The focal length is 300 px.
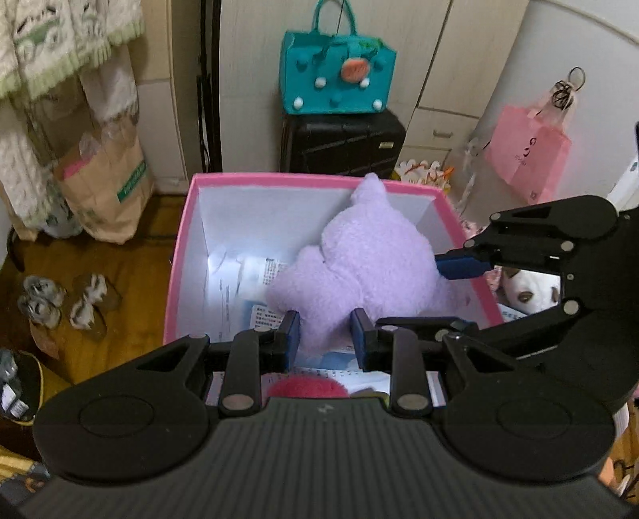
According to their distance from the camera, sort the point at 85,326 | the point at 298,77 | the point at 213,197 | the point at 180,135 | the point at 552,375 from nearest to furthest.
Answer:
the point at 552,375
the point at 213,197
the point at 298,77
the point at 85,326
the point at 180,135

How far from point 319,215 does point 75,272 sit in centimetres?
117.5

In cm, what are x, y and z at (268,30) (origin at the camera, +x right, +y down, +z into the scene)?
(-15.2, -61.6, 67.3)

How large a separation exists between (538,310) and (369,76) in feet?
2.258

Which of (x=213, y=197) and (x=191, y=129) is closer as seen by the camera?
(x=213, y=197)

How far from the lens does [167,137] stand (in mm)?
973

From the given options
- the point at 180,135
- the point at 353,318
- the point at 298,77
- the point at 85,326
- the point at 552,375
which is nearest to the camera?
the point at 552,375

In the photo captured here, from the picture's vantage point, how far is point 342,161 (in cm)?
84.7

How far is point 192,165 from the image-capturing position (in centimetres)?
115.4

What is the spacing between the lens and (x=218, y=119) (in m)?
0.884

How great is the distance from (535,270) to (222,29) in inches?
35.20

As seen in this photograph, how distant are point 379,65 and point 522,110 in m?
0.548

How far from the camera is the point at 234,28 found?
0.644m

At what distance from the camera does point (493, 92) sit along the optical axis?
0.977 m

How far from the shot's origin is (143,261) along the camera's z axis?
39.14 inches

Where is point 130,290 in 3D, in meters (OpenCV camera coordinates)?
(-0.695, 0.157, 0.914)

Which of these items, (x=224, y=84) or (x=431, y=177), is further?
(x=431, y=177)

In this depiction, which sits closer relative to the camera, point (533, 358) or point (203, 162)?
point (533, 358)

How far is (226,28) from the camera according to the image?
636 mm

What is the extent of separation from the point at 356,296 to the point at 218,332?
0.141 metres

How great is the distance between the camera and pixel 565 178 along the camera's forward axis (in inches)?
27.55

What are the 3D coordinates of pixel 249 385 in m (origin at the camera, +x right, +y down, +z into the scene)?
(-0.018, 0.035, 0.068)

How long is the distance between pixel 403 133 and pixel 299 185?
28.58 inches
